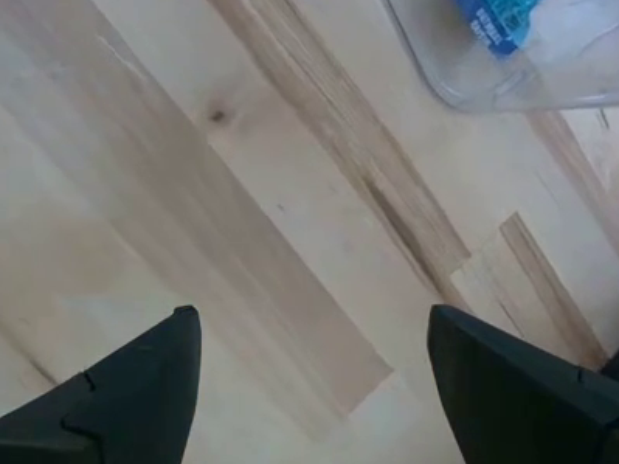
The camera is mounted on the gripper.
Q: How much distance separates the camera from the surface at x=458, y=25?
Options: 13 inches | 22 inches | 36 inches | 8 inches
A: 8 inches
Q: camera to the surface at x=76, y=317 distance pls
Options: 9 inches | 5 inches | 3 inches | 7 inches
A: 7 inches
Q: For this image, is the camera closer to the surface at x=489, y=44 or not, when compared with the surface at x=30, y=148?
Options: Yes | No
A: No
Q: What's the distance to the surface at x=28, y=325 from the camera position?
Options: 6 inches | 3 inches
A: 6 inches
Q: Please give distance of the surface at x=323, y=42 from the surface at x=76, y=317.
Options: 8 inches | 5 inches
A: 5 inches
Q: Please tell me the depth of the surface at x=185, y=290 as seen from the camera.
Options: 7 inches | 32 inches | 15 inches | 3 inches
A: 7 inches
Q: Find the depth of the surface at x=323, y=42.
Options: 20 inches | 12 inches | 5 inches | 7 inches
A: 7 inches
